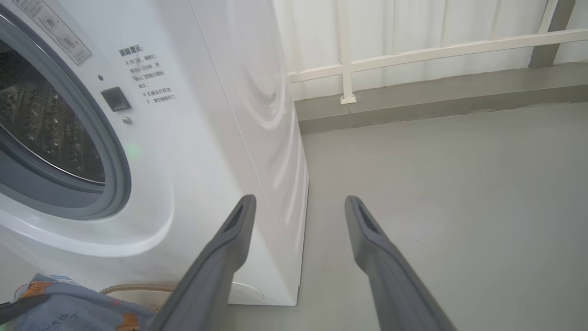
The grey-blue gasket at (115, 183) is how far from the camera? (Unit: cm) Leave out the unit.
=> 30.4
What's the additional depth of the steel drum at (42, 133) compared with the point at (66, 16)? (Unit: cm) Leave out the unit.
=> 27.4
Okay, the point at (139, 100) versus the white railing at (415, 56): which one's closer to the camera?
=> point at (139, 100)
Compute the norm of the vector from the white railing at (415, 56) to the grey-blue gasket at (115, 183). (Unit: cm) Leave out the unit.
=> 116.9
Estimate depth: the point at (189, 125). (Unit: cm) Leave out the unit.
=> 21.5
